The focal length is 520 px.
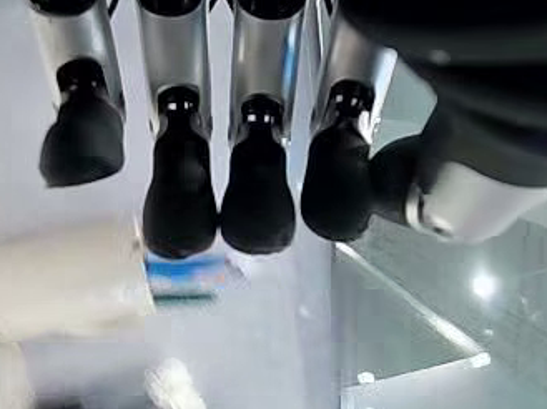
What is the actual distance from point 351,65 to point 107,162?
0.061 meters

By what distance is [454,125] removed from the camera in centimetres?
8.8

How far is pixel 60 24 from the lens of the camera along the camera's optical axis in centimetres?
11.3

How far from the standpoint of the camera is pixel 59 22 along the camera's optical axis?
11.3cm

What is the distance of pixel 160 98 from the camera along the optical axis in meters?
0.137

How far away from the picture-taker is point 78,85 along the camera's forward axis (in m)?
0.119

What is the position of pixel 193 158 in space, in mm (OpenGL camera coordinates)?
(-20, 11, -126)

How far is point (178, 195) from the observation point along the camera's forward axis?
0.122 meters

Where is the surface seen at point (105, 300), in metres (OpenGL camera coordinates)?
(-0.157, -0.089, -0.479)

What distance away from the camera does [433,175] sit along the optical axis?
0.340ft

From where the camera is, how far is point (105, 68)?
0.407 feet

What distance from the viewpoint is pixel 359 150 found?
4.75 inches

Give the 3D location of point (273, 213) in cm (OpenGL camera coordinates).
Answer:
(0.0, -0.2, -11.8)
